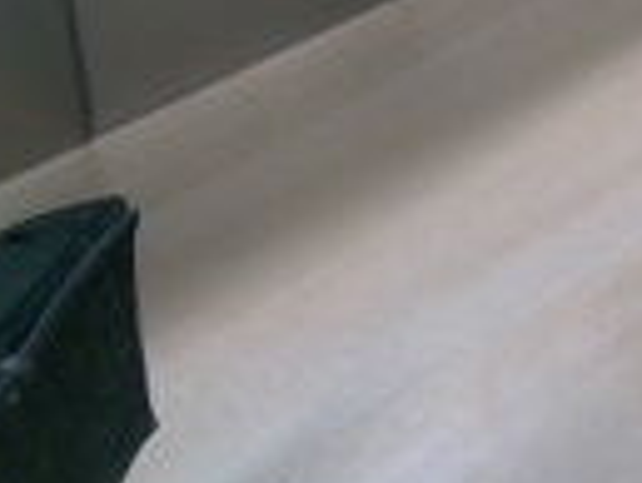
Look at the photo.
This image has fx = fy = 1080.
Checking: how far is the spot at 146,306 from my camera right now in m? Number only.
0.14
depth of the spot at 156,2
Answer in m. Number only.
0.14
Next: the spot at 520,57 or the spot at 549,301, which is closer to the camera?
spot at 549,301
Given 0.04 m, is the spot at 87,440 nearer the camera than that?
no
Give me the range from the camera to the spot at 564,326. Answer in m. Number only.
0.14
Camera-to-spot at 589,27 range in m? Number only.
0.18
